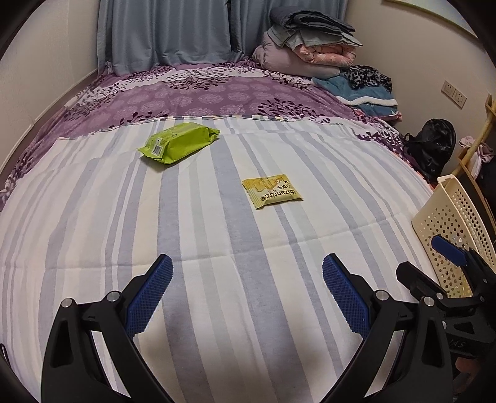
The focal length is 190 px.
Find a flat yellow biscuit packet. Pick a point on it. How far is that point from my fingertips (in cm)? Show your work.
Where the fingertips would meet: at (245, 253), depth ~ 13.1 cm
Flat yellow biscuit packet: at (271, 192), depth ~ 25.2 cm
Ahead = object depth - fingertip depth = 25.2 - 13.1 = 12.1 cm
Right of the fingertips ~ 3.4 cm
Down from the fingertips ~ -5.0 cm
Total distance = sqrt(ahead**2 + right**2 + down**2) = sqrt(12.1**2 + 3.4**2 + (-5.0)**2) = 13.5 cm
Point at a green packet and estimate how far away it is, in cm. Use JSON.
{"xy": [178, 142], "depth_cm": 29.6}
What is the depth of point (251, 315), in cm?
16.1
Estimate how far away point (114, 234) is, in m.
0.197
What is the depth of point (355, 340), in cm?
14.0
